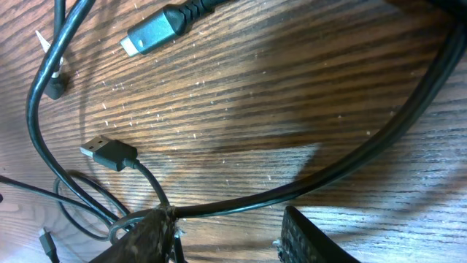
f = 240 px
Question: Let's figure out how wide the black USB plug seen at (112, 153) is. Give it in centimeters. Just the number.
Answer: 1.5

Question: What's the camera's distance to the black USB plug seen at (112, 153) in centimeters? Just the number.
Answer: 13.0

